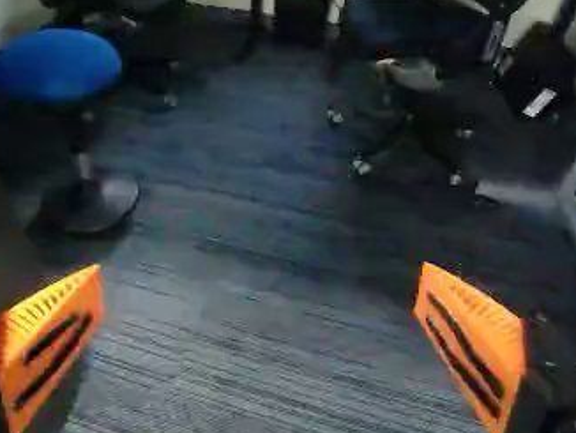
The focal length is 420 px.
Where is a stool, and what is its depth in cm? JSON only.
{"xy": [52, 69], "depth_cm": 103.4}
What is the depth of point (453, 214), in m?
1.492
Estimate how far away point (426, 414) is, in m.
0.984
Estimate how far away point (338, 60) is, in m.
2.405
